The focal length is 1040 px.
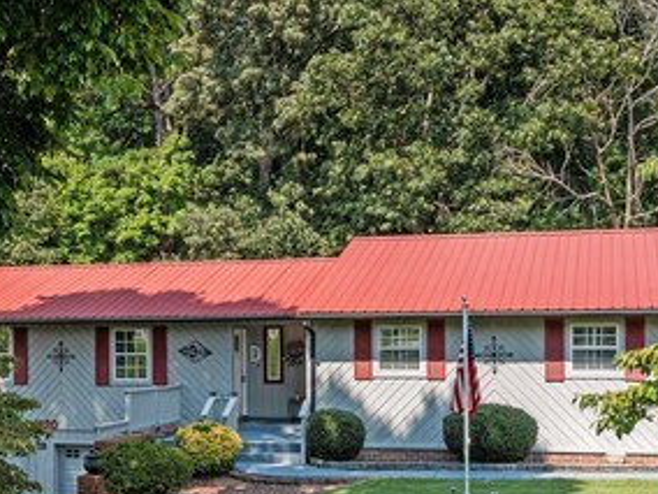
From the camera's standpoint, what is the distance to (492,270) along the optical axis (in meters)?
22.4

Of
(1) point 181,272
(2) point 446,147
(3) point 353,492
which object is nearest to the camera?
(3) point 353,492

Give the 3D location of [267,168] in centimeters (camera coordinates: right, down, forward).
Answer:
(-203, -255, 3433)

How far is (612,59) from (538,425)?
49.5ft

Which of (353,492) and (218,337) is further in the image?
(218,337)

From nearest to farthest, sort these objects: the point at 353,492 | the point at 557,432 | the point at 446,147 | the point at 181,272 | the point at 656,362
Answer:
1. the point at 656,362
2. the point at 353,492
3. the point at 557,432
4. the point at 181,272
5. the point at 446,147

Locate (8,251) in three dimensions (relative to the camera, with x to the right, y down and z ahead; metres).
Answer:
(-10.25, 0.13, 32.63)

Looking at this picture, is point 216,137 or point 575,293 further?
point 216,137

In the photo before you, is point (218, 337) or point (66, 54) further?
point (218, 337)

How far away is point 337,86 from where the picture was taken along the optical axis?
32471mm

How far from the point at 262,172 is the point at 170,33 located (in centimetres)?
2561

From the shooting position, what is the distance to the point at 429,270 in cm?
2277

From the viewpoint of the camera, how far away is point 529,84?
32.9 meters

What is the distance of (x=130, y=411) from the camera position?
1982 cm

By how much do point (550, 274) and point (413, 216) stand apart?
394 inches

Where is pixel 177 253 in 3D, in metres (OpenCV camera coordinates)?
(-5.19, 0.24, 35.32)

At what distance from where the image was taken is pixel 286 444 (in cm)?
2151

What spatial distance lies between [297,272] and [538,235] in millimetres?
5585

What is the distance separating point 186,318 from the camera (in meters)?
22.2

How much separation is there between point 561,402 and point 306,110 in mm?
14770

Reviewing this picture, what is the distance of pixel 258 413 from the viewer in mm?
24804

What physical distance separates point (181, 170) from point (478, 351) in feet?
52.5

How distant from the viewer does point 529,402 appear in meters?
20.9
